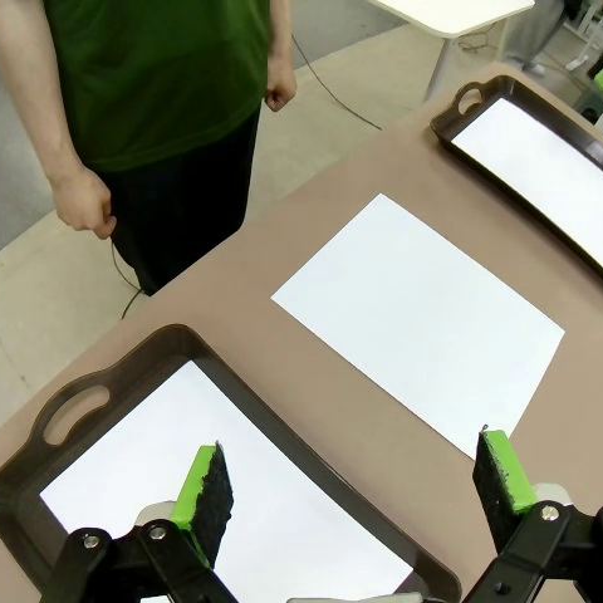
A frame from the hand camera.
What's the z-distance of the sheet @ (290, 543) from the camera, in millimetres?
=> 374 mm
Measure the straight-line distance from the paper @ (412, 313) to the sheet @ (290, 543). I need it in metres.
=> 0.28 m
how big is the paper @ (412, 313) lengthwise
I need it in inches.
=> 12 in
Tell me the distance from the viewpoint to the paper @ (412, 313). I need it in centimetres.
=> 50 cm
